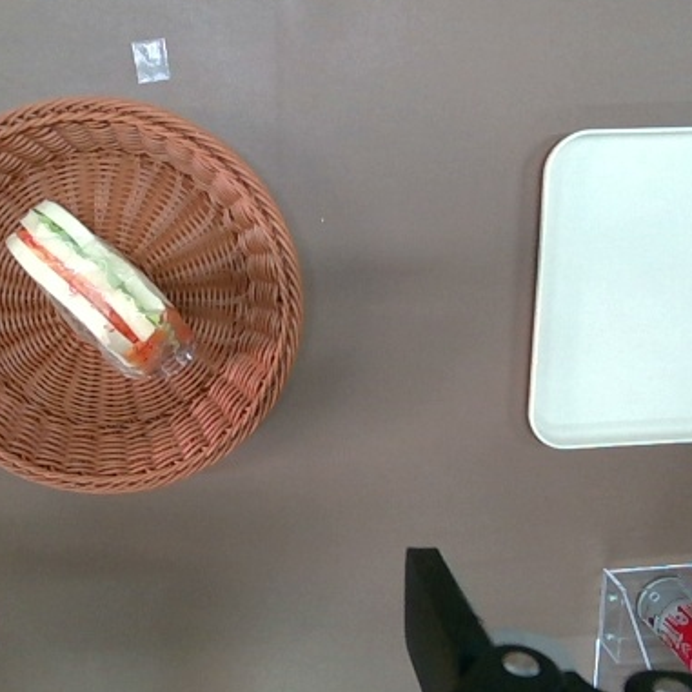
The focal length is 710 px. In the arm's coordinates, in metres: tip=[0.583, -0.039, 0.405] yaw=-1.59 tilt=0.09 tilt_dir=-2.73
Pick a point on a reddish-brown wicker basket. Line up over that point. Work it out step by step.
Reddish-brown wicker basket: pixel (157, 187)
Where the gripper would land: (207, 248)
Offset right in the image ~ -0.037 m
Offset up in the image ~ 0.046 m
Image right, in the arm's axes = (cos(yaw), sin(yaw)) = (cos(-1.59), sin(-1.59)) = (-0.019, -1.000)
Image up, in the arm's axes = (-sin(yaw), cos(yaw)) = (1.000, -0.019)
Move = offset right * image right + offset up * image up = -0.037 * (-0.019, -1.000) + 0.046 * (1.000, -0.019) = (0.047, 0.036) m
New position = tip + move = (0.583, -0.039) + (0.047, 0.036) = (0.630, -0.003) m
Distance to move = sqrt(0.047**2 + 0.036**2) = 0.059 m
Already lined up (within 0.02 m)? 0.059 >= 0.02, so no
